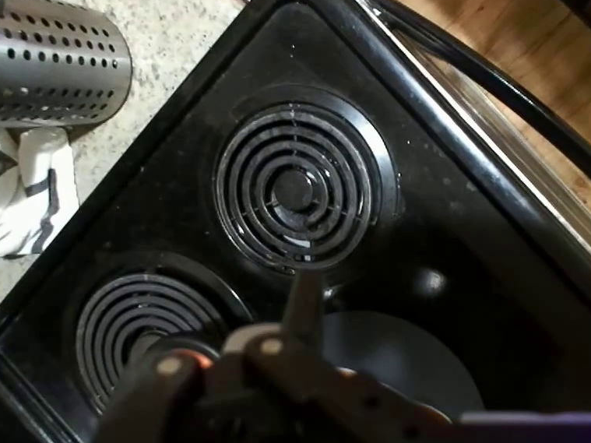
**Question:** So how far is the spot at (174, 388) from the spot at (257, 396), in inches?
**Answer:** 0.7 in

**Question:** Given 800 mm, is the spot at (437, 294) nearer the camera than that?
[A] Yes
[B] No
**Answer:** [A] Yes

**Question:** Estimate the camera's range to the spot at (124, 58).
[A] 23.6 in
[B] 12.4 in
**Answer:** [A] 23.6 in

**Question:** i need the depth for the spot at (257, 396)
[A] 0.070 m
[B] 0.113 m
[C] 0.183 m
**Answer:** [B] 0.113 m

